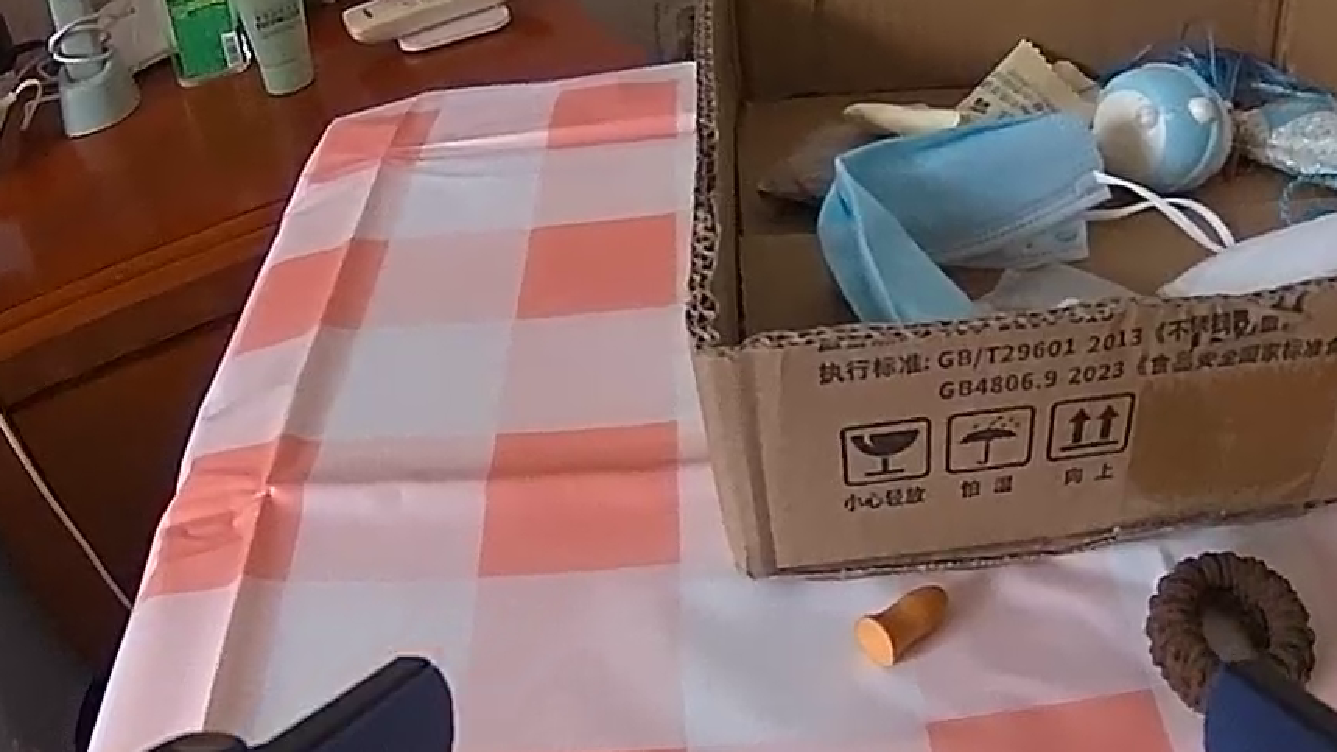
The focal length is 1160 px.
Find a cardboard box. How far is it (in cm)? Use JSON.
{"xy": [1155, 424], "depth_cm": 26.8}
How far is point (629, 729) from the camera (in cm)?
26.4
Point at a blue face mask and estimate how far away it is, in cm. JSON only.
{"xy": [953, 198], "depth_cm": 33.5}
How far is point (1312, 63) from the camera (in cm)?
44.4
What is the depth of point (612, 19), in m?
1.053
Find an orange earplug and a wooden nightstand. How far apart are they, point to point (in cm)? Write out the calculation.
Orange earplug: at (901, 623), depth ≈ 27.1 cm
Wooden nightstand: at (112, 237), depth ≈ 54.3 cm
Offset across the image ≈ 43.1 cm
Depth offset = 54.3 − 27.1 = 27.2 cm
Distance = √(offset across the image² + depth offset²) = √(43.1² + 27.2²) = 51.0 cm
